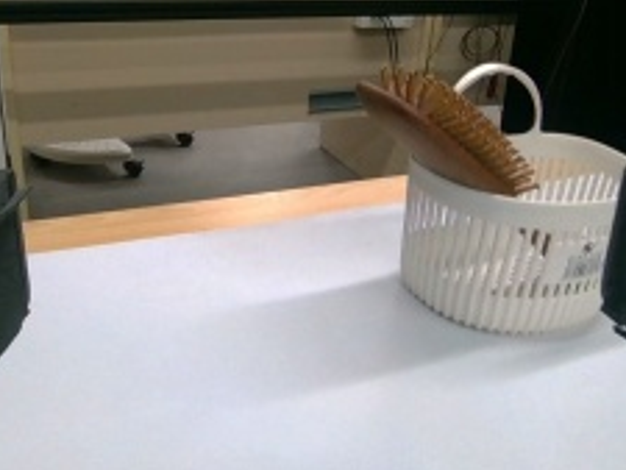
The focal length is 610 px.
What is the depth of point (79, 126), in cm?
151.6
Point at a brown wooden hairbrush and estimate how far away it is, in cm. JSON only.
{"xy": [432, 120], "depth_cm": 33.8}
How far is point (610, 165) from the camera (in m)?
0.437
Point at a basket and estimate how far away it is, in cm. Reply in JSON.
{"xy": [499, 254], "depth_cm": 37.0}
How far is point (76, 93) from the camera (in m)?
1.480
